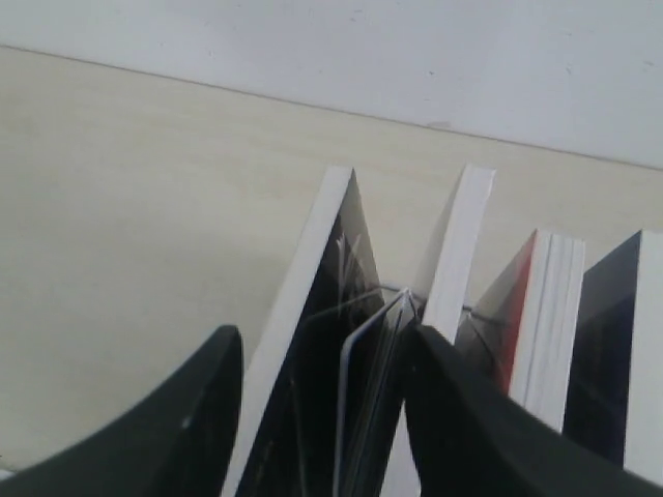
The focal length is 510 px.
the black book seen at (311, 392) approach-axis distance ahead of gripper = 6.7 cm
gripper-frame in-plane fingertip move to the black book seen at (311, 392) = left by 0.6 cm / down by 6.2 cm
